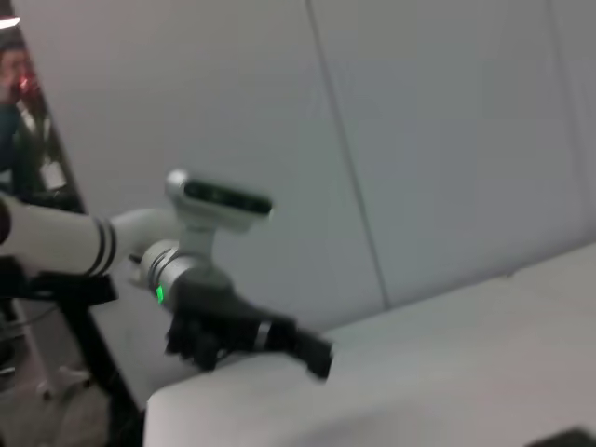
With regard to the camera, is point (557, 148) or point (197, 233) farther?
point (557, 148)

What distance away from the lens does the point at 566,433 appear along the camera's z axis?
0.506 meters

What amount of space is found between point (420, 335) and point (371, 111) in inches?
14.19

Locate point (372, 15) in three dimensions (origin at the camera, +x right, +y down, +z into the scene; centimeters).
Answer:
(10.6, -32.7, 88.7)

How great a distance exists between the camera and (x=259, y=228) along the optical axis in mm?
896

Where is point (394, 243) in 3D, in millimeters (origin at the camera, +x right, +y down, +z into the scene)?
(152, 31, 945)

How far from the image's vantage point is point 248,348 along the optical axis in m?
0.540

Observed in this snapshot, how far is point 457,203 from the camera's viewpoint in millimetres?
954

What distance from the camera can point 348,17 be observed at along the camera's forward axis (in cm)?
88.1

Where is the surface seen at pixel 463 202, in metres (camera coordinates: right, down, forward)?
(0.269, -0.038, 0.956)

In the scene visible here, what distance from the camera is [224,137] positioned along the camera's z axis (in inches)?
34.28

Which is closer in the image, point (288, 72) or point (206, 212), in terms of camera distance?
point (206, 212)

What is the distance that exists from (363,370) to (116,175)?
0.458m

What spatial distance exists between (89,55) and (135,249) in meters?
0.368

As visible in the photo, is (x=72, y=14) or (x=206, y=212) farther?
(x=72, y=14)

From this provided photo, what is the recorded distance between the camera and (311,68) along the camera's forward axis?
2.895 ft

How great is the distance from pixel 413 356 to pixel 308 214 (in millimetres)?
281

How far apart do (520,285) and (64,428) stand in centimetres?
242.8

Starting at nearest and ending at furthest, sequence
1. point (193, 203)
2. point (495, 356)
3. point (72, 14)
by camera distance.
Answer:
point (193, 203)
point (495, 356)
point (72, 14)

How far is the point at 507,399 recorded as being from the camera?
59.3 cm

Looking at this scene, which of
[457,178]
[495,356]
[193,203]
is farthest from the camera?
[457,178]

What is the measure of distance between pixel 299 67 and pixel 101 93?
298 mm

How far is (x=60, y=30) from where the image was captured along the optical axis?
2.666ft
